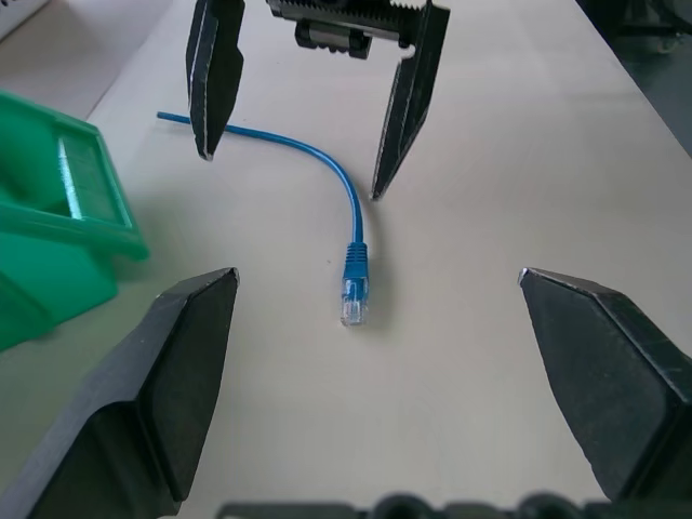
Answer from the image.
pixel 588,285 distance to camera (centimeters) = 8.3
pixel 670,144 or pixel 361,37 in front = pixel 361,37
depth of pixel 201,22 (centimeters) = 16.0
lens-to-pixel 622,493 distance (centimeters) = 6.6
larger camera distance pixel 586,327 or pixel 105,226 = pixel 105,226
